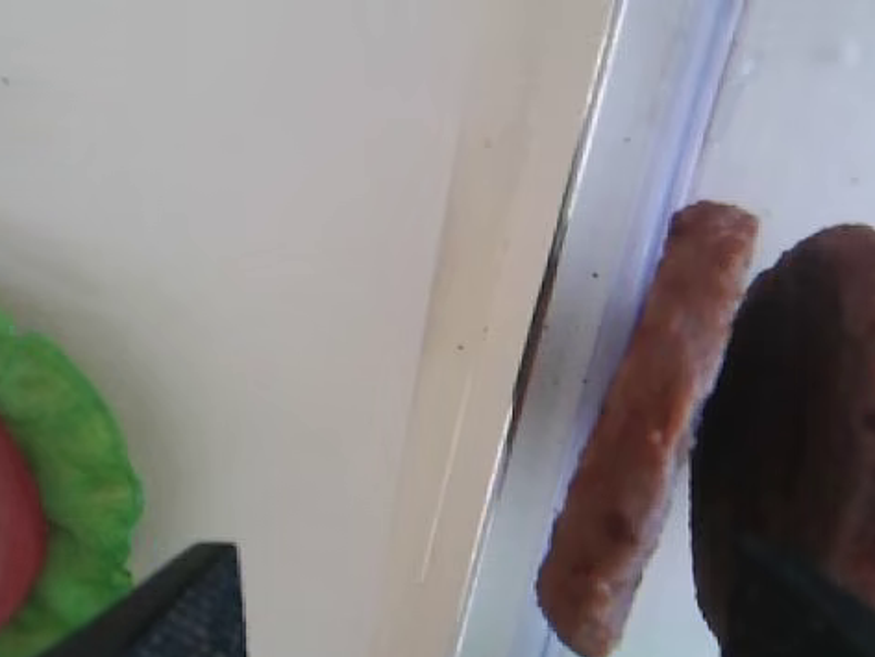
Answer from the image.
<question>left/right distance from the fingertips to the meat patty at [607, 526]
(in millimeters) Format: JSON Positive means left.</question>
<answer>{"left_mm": -19}</answer>
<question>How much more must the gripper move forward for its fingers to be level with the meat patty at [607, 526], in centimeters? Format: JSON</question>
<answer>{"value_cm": 1.7}</answer>
